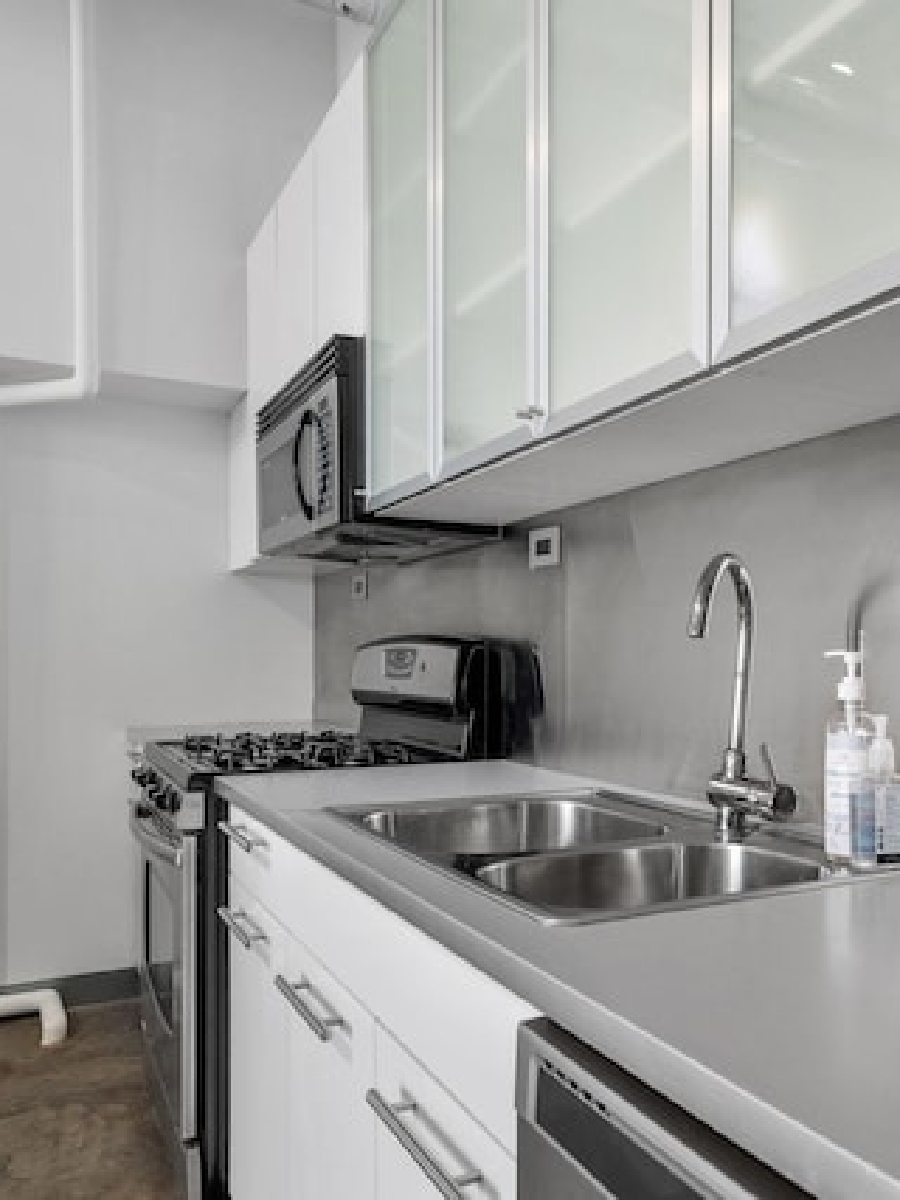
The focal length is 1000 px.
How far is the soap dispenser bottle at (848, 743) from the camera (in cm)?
116.7
